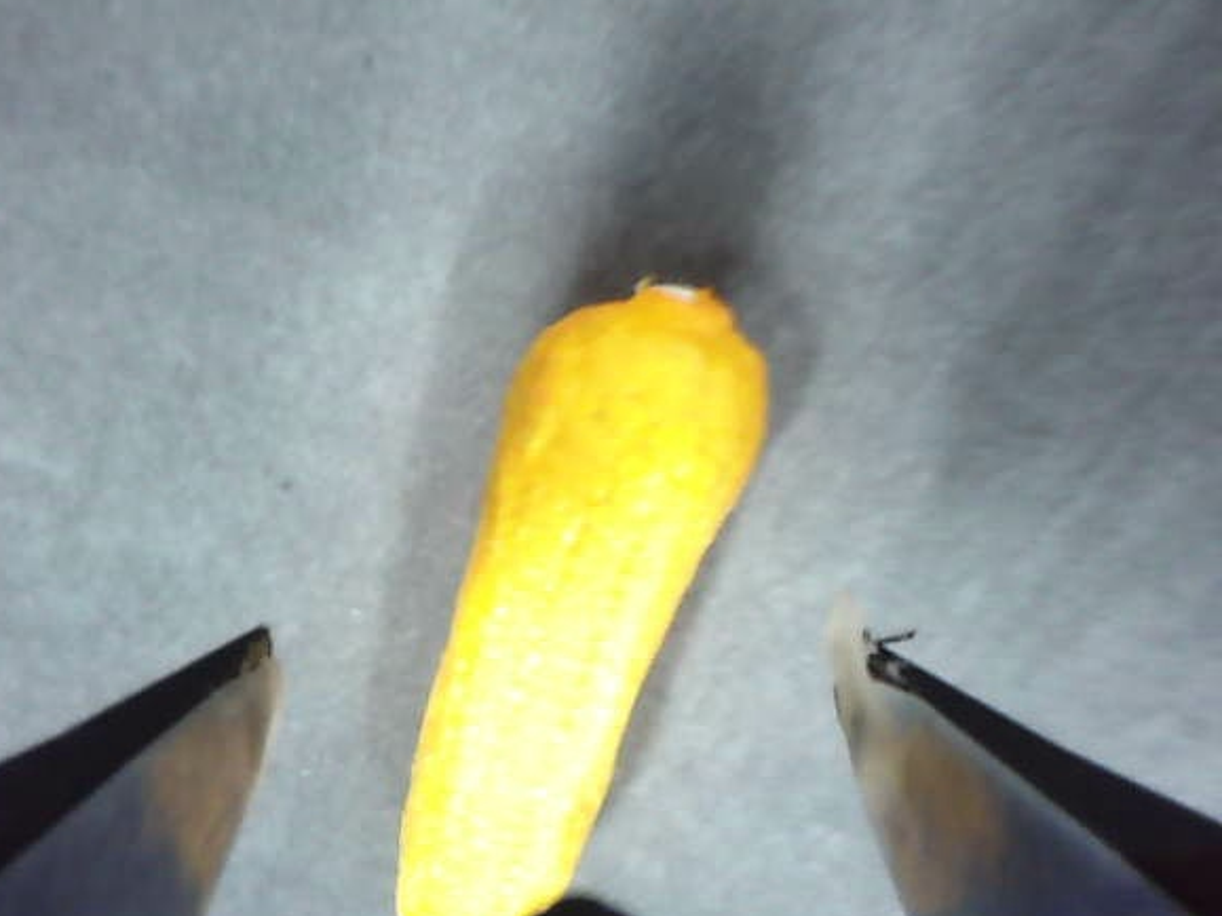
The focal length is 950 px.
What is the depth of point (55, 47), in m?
0.180
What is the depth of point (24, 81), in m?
0.182
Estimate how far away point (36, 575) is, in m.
0.207
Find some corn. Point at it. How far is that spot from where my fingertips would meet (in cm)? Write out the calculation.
Where the fingertips would meet: pixel (562, 653), depth ≈ 13.4 cm
Corn: pixel (638, 399), depth ≈ 14.5 cm
Forward = object depth - fingertip depth = 14.5 - 13.4 = 1.1 cm
Right of the fingertips ≈ 1.2 cm
Down from the fingertips ≈ -3.7 cm
Distance = sqrt(forward^2 + right^2 + down^2) = sqrt(1.1^2 + 1.2^2 + (-3.7)^2) = 4.0 cm
